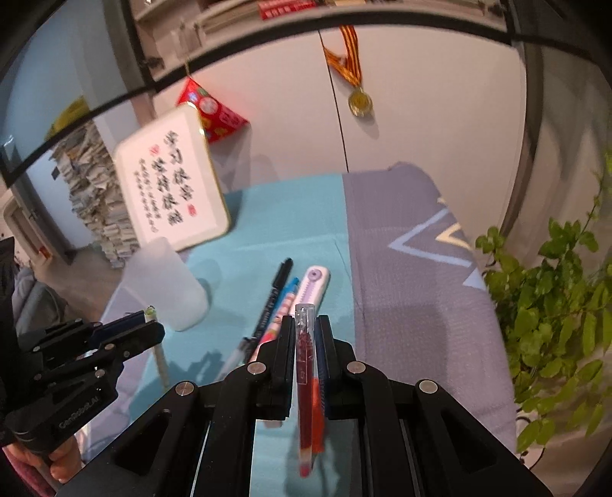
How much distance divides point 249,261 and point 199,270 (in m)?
0.084

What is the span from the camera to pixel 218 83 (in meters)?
0.449

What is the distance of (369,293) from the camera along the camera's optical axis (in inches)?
9.57

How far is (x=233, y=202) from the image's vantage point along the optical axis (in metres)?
0.450

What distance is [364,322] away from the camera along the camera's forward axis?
0.221 metres

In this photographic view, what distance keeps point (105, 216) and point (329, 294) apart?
144.3 centimetres

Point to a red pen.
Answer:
(305, 382)

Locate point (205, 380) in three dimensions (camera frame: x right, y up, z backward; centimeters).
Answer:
(-10.3, -12.6, -21.0)

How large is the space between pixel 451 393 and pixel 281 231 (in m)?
0.301

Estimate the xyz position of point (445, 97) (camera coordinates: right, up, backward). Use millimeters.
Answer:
(340, 393, -387)

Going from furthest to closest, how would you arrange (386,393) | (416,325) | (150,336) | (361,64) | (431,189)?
(361,64) > (431,189) > (416,325) > (150,336) > (386,393)

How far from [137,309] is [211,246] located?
16.5 centimetres

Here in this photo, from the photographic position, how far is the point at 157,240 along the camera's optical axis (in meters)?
0.240

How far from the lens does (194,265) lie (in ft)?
1.122

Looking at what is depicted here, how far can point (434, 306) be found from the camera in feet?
0.693

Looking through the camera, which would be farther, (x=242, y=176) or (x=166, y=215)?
(x=242, y=176)

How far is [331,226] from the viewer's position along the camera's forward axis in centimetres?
33.1

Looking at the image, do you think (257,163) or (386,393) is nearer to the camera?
(386,393)
